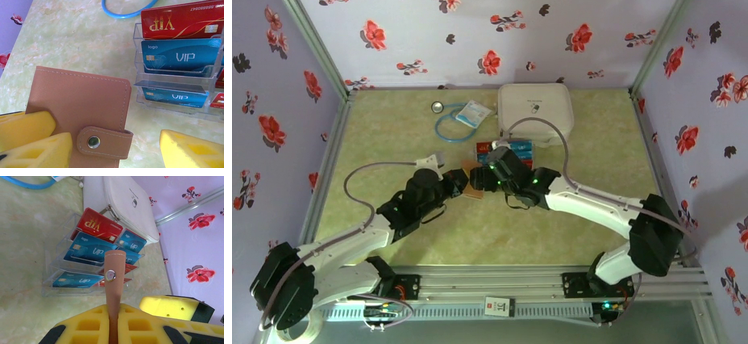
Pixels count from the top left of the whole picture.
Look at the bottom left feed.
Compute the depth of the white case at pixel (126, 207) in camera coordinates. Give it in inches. The white case at pixel (126, 207) sits about 13.8 in away.
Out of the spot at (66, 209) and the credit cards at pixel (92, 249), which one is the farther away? The spot at (66, 209) is more distant.
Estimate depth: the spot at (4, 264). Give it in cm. It's 19.5 cm away.
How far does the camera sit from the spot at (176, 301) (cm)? The depth is 15.2 cm.
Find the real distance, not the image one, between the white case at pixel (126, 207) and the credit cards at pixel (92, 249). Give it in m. Just about 0.179 m.
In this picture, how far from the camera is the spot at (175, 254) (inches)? That's 29.6 in.
